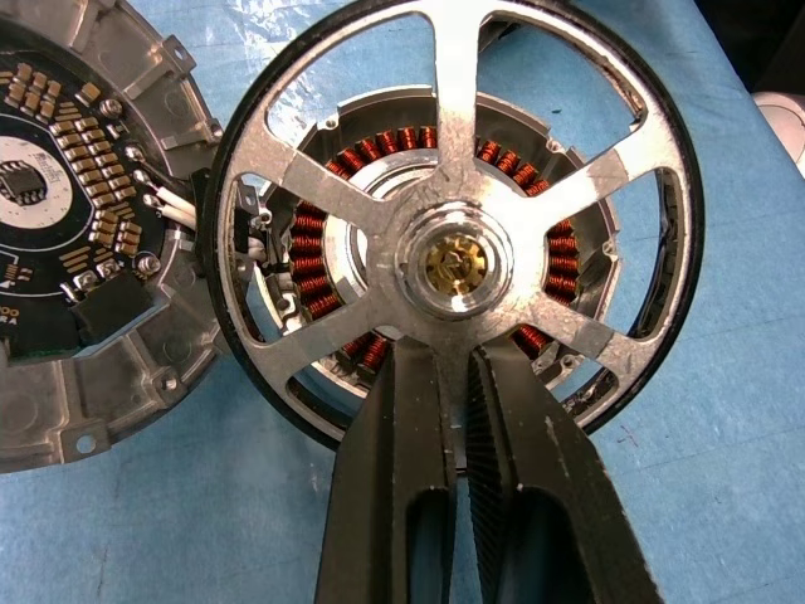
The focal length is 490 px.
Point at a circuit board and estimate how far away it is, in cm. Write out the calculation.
Pixel: (52, 188)
Edges: (82, 63), (82, 346)
Size in pixels = 346 - 63 = 283 px
Physical size ≈ 5.5 cm
Distance from the camera = focal length × physical size / size in pixels = 490 × 5.5 / 283 = 9.5 cm
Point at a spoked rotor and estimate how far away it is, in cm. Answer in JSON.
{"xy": [455, 261], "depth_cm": 8.3}
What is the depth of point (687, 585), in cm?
13.0
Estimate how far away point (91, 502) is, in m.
0.12
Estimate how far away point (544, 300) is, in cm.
8.6
